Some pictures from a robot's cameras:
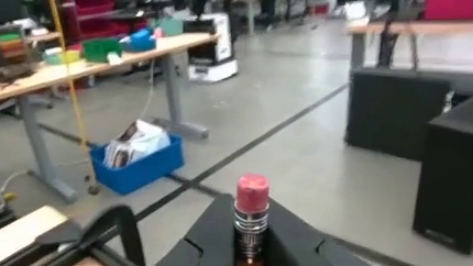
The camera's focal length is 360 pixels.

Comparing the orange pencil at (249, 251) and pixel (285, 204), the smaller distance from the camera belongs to the orange pencil at (249, 251).
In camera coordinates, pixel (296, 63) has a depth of 16.0 ft.
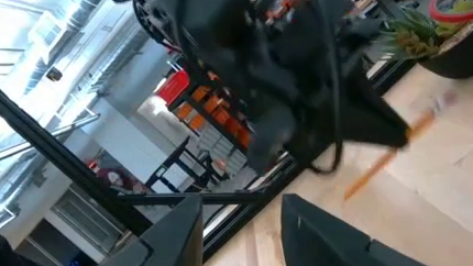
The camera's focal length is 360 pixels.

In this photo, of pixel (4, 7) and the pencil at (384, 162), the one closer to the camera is the pencil at (384, 162).
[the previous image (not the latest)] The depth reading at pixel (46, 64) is 7.4 ft.
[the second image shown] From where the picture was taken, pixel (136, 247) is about 0.2 ft away.
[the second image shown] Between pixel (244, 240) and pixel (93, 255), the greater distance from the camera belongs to pixel (93, 255).
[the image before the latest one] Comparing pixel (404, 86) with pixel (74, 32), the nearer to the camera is pixel (404, 86).
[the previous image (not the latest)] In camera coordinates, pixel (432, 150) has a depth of 5.0 ft.
